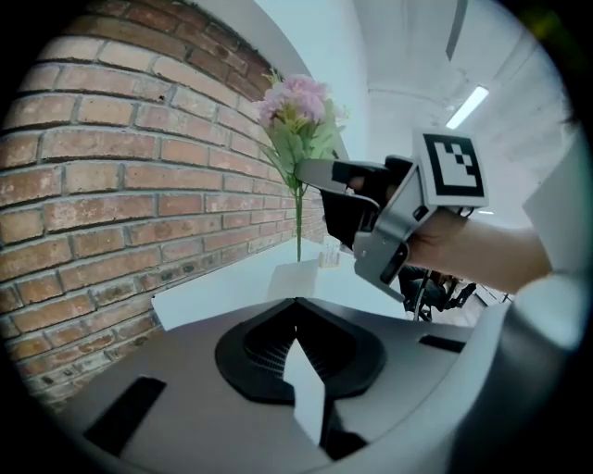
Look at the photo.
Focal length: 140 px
The camera is separated from the spot at x=369, y=262 by 11.5 cm.
From the viewpoint of this photo, the spot at x=349, y=157 is 116.2 cm away.
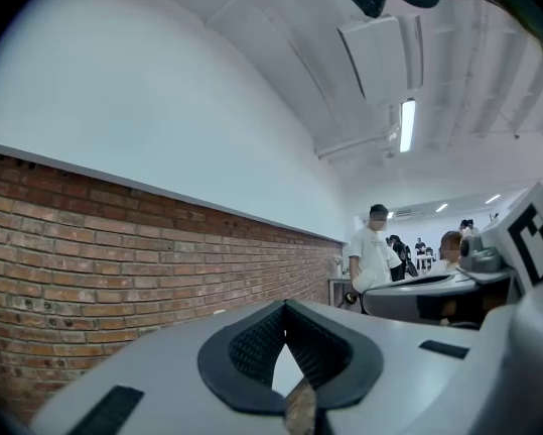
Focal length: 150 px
The camera is separated from the spot at x=380, y=252 by 124.3 cm.
From the viewpoint of this photo, the spot at x=201, y=117 is 75.6 cm away.
